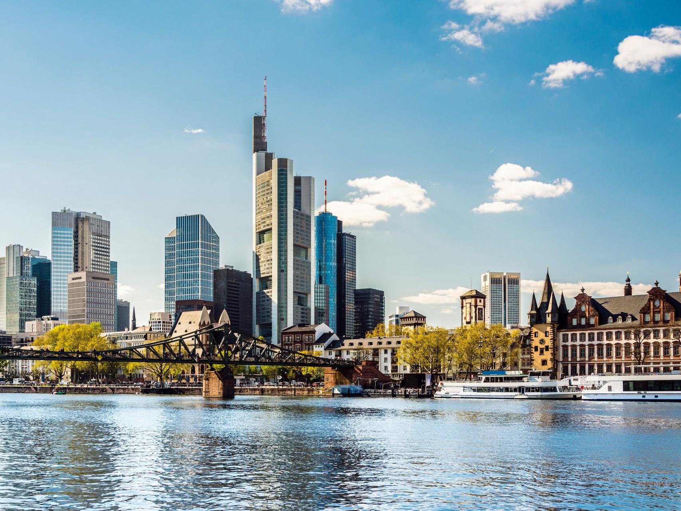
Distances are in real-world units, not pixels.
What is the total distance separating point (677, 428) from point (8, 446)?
189ft

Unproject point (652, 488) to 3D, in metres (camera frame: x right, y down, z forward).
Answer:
(16.26, 12.16, 44.11)

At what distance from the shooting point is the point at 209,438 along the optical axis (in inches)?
2803

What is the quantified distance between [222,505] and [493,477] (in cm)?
1665

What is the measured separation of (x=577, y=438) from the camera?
69.0 m

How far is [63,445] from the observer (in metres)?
65.0

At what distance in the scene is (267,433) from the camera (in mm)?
75765

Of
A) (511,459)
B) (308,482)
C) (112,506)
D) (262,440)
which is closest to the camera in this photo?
(112,506)

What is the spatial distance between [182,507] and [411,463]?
19.4 metres

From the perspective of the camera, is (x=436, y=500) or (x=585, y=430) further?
(x=585, y=430)

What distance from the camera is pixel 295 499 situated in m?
41.0

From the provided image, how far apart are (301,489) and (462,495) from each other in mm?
8325

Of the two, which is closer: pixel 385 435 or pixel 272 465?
pixel 272 465

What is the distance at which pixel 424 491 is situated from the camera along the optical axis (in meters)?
43.0

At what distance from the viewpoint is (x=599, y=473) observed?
49.3 meters

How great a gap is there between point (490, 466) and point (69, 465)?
26.3 meters

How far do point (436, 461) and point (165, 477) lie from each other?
58.7 ft

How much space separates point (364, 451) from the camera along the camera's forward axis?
6094 cm

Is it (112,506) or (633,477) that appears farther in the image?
(633,477)

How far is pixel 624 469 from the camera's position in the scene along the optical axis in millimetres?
50810

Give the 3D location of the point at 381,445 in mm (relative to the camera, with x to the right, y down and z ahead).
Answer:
(3168, 14800, 65626)

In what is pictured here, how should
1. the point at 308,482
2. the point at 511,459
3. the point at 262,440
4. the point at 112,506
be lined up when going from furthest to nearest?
1. the point at 262,440
2. the point at 511,459
3. the point at 308,482
4. the point at 112,506

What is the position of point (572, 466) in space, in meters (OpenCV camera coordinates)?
(14.31, 13.06, 52.23)
